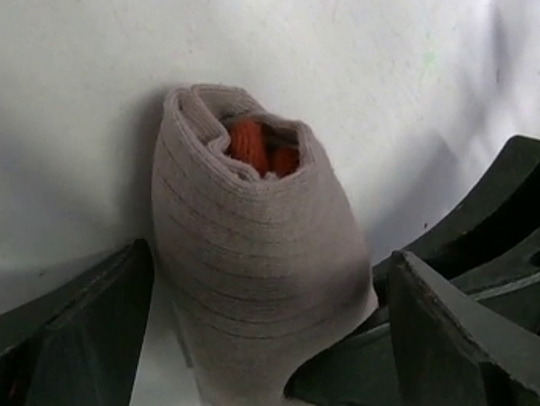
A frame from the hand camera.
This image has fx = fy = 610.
depth of the surface at x=333, y=156:
20.1cm
measured depth of the surface at x=74, y=146:
13.3cm
the surface at x=297, y=331 to the surface at x=333, y=156 dist:
7.2cm
more distant of the surface at x=35, y=111 / the surface at x=297, y=331:
the surface at x=297, y=331
camera-to-surface at x=356, y=309 distance:
15.8cm
z offset the surface at x=450, y=106 from the surface at x=498, y=284:
8.0cm
